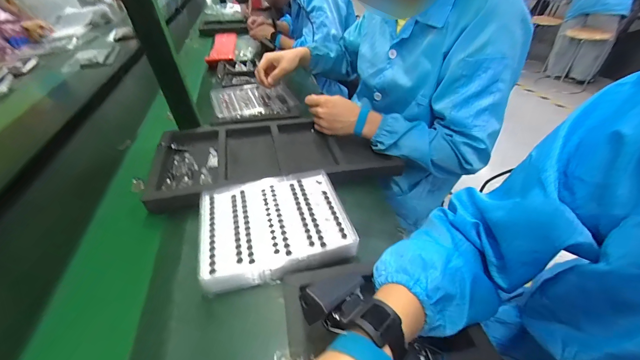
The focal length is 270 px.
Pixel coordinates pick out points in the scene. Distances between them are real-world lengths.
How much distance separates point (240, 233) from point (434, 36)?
0.517 metres

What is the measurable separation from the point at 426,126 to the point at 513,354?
415mm

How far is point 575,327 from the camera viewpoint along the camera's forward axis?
243mm

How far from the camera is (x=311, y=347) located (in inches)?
11.17

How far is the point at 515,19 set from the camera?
471 mm

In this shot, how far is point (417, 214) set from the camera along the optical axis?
75.5cm

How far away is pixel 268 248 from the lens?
375mm

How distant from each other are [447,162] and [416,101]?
151 millimetres

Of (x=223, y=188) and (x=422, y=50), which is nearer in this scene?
(x=223, y=188)

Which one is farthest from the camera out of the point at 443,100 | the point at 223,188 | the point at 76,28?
the point at 76,28

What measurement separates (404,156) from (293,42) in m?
0.781

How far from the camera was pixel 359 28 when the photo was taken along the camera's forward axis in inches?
31.68

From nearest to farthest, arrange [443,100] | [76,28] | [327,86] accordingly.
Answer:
[443,100], [327,86], [76,28]

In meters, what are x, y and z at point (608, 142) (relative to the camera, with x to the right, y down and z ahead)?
(0.210, -0.027, 0.196)

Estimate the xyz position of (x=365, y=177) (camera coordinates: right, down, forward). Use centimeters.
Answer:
(9.1, -0.5, 53.6)

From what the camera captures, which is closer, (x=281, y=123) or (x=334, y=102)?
(x=334, y=102)

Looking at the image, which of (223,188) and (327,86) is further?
(327,86)

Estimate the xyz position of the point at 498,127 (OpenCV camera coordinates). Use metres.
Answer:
(0.347, -0.103, 0.523)

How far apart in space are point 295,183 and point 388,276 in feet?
0.792

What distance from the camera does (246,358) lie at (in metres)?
0.327

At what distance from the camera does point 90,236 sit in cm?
50.4

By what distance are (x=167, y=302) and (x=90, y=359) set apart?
0.219 meters

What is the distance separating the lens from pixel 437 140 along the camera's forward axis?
564 mm
